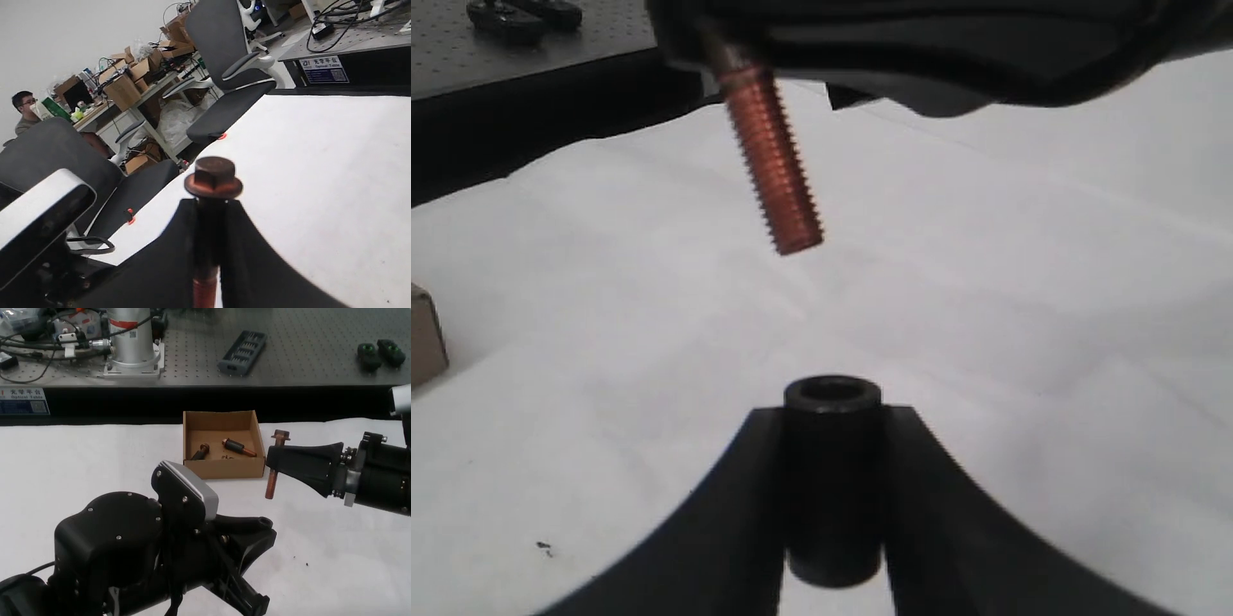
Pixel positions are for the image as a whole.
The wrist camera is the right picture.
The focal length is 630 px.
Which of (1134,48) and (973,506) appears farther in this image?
(1134,48)

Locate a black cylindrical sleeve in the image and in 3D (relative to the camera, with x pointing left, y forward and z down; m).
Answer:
[831,485], at (-0.001, 0.107, 0.034)

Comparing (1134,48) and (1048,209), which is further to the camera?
(1048,209)

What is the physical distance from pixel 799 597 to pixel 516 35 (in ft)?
1.933

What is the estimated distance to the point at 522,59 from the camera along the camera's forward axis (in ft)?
1.968

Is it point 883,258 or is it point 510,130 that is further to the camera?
point 510,130

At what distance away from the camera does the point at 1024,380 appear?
395mm

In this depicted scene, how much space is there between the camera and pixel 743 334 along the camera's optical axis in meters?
0.398

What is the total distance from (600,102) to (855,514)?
2.129ft

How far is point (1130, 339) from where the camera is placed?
0.445 metres

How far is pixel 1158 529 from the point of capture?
317 mm

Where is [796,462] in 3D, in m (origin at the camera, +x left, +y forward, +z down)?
(0.004, 0.108, 0.031)

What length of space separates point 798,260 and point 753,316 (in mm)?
77

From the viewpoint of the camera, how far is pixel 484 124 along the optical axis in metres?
0.561

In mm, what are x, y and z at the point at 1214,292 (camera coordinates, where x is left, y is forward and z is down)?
(-314, 513, 9)

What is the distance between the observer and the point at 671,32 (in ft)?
0.306

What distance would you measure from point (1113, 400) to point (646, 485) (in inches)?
10.94

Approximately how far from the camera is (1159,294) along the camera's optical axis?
499 millimetres
